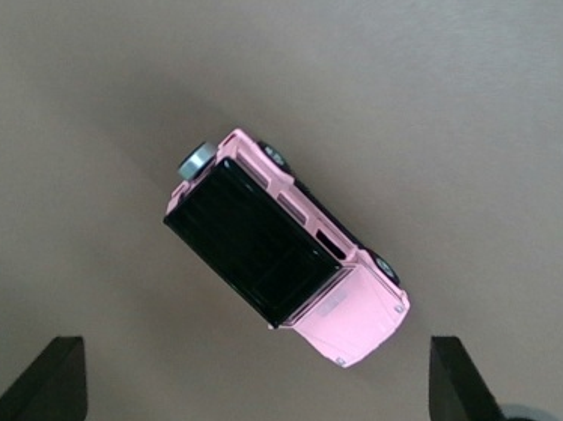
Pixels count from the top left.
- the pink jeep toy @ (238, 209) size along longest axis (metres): 0.128
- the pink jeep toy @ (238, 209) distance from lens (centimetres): 25.2
